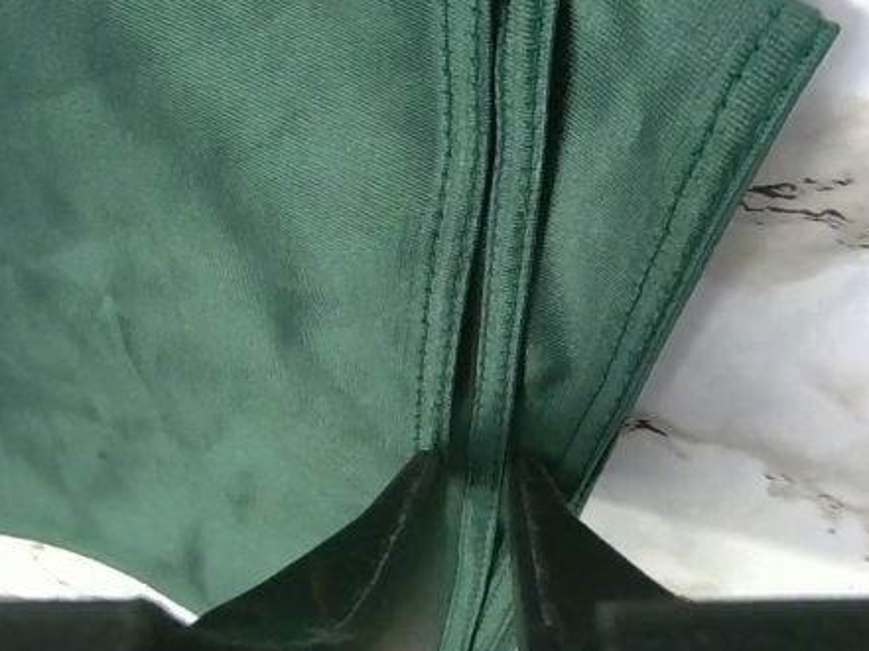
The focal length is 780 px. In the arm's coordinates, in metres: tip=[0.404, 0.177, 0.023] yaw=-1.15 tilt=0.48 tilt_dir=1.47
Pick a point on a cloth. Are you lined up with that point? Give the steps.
Cloth: pixel (274, 194)
Spot straight below the gripper: (479, 462)
Gap right in the image ≈ -0.037 m
Gap up in the image ≈ 0.049 m
Image right, in the arm's axes = (cos(yaw), sin(yaw)) = (cos(-1.15), sin(-1.15)) = (0.408, -0.913)
Image up, in the arm's axes = (-sin(yaw), cos(yaw)) = (0.913, 0.408)
Move = gap right × image right + gap up × image up = -0.037 × (0.408, -0.913) + 0.049 × (0.913, 0.408) = (0.030, 0.054) m
New position = tip + move = (0.404, 0.177) + (0.030, 0.054) = (0.434, 0.231) m
Length of the move = √(0.030² + 0.054²) = 0.062 m
Lined up (within 0.02 m)? 0.062 ≥ 0.02, so no
